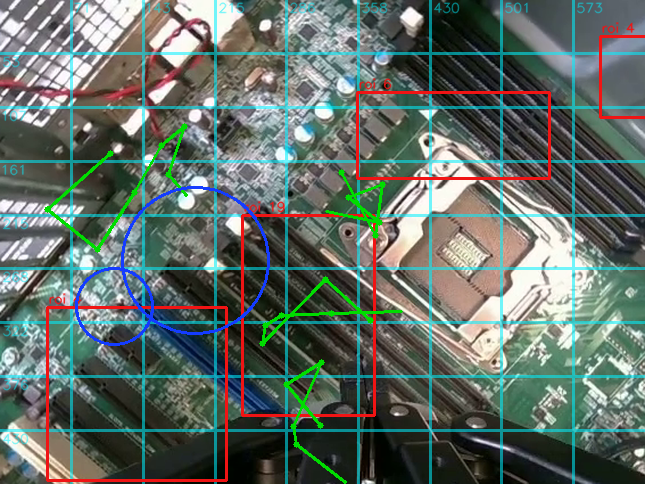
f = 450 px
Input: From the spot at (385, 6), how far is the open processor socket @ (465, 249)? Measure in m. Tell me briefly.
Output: ~0.118 m
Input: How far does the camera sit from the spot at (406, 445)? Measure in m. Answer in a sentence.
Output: Its depth is about 0.090 m.
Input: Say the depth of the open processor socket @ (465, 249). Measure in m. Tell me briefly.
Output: About 0.207 m.
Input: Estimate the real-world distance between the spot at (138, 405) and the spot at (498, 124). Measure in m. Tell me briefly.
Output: Estimated: 0.212 m.
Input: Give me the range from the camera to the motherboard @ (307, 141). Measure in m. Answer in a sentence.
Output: Its depth is about 0.201 m.
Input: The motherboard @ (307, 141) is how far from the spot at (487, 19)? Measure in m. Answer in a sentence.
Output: It comes to 0.100 m.
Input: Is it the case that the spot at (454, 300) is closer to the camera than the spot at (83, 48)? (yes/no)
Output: No.
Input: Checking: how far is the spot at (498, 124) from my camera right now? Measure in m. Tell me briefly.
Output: Roughly 0.204 m from the viewpoint.
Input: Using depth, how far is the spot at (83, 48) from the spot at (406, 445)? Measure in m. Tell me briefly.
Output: About 0.165 m, straight-line.
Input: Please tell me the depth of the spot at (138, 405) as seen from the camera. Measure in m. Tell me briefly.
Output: About 0.209 m.
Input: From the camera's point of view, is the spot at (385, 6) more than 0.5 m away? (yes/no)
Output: No.
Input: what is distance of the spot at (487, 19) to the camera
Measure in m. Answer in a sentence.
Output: It's 0.205 m away.
